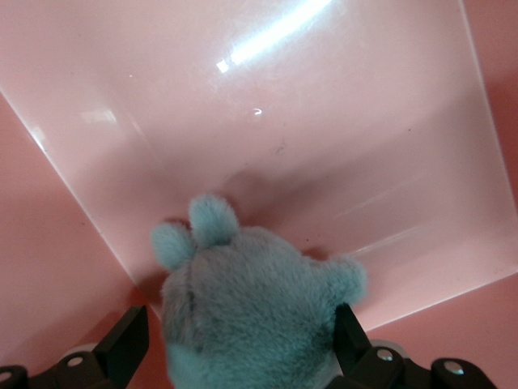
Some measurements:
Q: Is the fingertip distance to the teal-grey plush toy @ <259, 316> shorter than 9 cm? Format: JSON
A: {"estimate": true}
